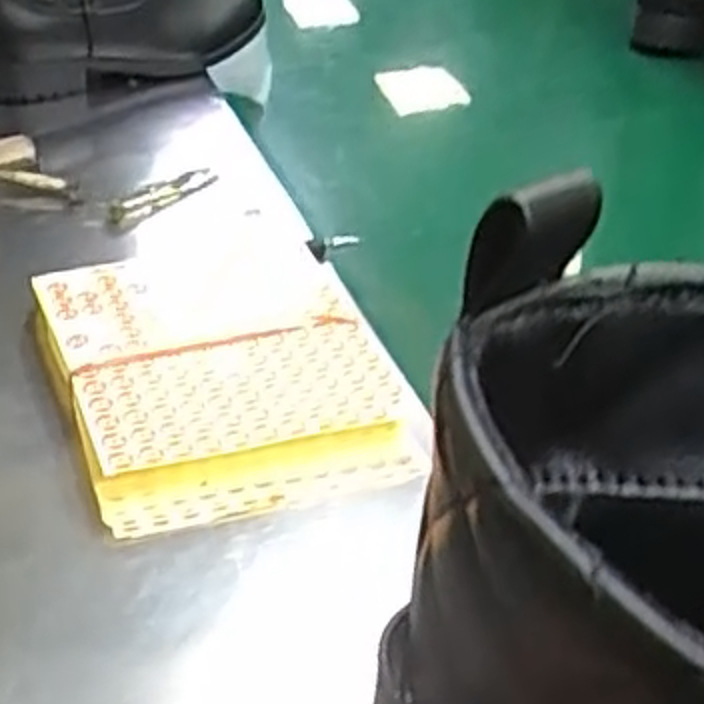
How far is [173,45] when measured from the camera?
3.130 feet

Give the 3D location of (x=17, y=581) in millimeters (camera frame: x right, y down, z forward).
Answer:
(-149, 102, 504)

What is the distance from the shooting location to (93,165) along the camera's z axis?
959 millimetres

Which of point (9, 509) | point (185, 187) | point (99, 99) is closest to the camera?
point (9, 509)

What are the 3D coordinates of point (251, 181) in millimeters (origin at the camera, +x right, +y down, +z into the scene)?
(-72, -121, 824)

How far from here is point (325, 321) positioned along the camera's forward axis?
637mm

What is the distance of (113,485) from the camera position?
21.07 inches

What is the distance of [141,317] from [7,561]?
0.166m

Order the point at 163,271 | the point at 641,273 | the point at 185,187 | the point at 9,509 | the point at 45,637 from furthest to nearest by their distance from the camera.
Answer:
the point at 185,187, the point at 163,271, the point at 9,509, the point at 45,637, the point at 641,273

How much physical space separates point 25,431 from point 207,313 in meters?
0.118

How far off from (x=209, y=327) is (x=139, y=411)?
81mm

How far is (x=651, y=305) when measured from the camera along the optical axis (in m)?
0.155

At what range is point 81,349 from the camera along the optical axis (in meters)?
0.600

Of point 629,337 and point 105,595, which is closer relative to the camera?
point 629,337

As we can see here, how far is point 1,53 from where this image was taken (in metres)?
0.888

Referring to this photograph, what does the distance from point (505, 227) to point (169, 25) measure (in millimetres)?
866

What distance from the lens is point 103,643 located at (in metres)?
0.475

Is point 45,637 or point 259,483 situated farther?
point 259,483

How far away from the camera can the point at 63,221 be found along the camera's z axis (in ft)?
2.509

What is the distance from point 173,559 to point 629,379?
1.266 feet

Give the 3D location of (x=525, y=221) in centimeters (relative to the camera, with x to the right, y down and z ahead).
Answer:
(1.9, -1.5, 13.6)

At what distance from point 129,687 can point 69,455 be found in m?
0.156

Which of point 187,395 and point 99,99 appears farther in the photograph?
point 99,99
